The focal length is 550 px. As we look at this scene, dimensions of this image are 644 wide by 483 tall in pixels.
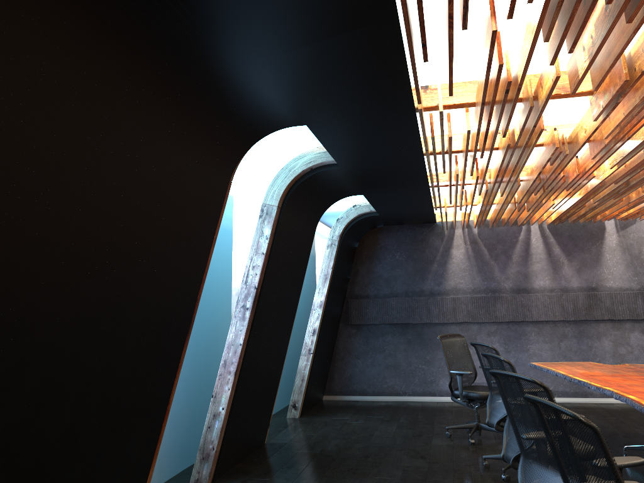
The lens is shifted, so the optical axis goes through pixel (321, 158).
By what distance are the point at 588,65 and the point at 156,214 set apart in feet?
8.97

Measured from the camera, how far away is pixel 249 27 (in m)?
2.88

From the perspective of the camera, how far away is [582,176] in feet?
19.6

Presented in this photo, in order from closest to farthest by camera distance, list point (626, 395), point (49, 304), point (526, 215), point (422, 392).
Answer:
point (49, 304)
point (626, 395)
point (526, 215)
point (422, 392)

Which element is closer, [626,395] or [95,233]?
[95,233]

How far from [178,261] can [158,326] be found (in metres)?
0.45

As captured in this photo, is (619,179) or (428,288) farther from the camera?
(428,288)

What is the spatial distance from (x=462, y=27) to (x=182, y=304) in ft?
9.13

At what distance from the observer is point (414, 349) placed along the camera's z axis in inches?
385

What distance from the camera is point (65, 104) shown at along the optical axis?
102 inches

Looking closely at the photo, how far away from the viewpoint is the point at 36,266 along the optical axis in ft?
8.47

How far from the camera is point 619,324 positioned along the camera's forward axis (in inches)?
361

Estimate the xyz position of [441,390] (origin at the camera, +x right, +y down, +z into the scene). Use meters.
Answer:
(2.05, 3.99, 9.51)

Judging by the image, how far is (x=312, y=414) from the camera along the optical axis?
8.64 meters

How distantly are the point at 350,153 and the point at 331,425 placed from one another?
14.9 feet

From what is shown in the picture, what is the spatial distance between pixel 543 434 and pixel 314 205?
408 centimetres

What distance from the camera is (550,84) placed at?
11.4 feet

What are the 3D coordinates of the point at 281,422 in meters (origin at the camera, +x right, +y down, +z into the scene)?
(-0.59, 3.84, 8.01)

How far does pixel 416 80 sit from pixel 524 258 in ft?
24.4

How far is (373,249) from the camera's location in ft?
34.0

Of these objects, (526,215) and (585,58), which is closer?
(585,58)

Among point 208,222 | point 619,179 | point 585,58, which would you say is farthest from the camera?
point 619,179

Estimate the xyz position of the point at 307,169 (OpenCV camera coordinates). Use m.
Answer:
(-0.15, 0.11, 5.84)
